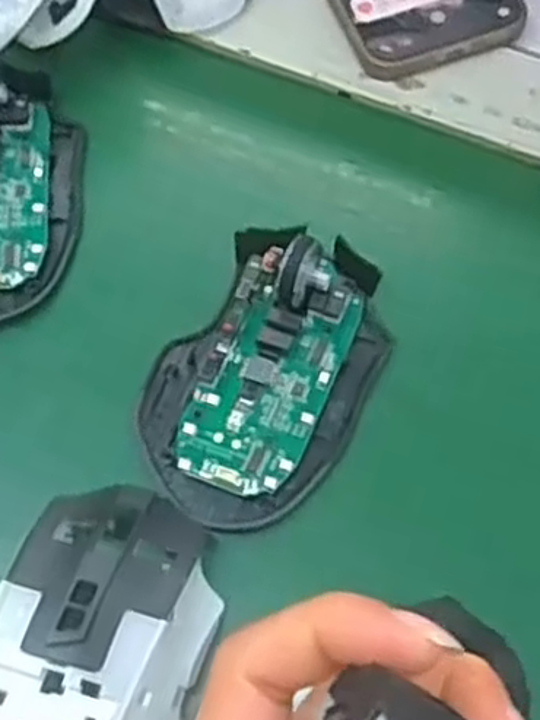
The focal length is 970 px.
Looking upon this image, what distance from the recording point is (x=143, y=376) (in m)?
0.363

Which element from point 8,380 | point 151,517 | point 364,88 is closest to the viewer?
point 151,517

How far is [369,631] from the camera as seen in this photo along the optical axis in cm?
18.5

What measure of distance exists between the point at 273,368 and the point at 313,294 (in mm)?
32

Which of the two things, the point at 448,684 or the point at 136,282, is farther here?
the point at 136,282

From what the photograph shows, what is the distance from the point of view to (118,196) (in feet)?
1.315

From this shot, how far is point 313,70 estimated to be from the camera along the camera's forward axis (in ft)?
1.398

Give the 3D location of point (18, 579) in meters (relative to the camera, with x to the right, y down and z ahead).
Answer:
(-0.079, 0.069, 0.304)

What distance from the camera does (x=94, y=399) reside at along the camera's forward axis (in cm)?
36.2

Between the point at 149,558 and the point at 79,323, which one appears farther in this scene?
the point at 79,323

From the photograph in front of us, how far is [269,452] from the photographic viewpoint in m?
0.341

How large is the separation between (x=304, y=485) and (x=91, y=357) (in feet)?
0.314

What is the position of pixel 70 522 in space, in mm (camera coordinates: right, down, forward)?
(-65, 53, 318)

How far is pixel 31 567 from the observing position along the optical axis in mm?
306

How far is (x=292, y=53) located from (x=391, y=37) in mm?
43

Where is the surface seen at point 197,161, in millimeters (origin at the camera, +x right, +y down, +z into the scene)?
(-30, -82, 407)

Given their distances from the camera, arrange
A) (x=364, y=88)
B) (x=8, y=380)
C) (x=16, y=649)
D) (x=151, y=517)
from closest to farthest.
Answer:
(x=16, y=649) < (x=151, y=517) < (x=8, y=380) < (x=364, y=88)

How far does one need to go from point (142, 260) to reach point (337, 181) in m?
0.086

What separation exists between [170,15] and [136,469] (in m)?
0.207

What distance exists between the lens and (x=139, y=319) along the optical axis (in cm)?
37.3

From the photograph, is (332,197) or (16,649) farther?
(332,197)

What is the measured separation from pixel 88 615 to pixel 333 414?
0.372 ft

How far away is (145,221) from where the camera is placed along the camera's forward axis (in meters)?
0.394
